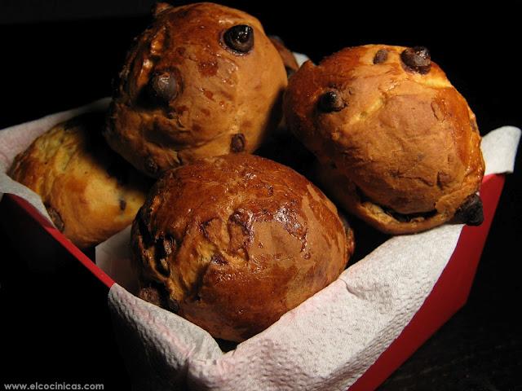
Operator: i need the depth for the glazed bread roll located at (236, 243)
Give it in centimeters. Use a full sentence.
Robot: The glazed bread roll located at (236, 243) sits about 31.5 cm away.
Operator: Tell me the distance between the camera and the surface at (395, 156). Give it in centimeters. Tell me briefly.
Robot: Around 33.5 cm.
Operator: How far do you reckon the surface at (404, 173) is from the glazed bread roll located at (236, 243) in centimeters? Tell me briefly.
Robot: Best guess: 6.9 cm.
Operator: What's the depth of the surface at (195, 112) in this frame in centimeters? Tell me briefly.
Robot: It's about 34.9 cm away.
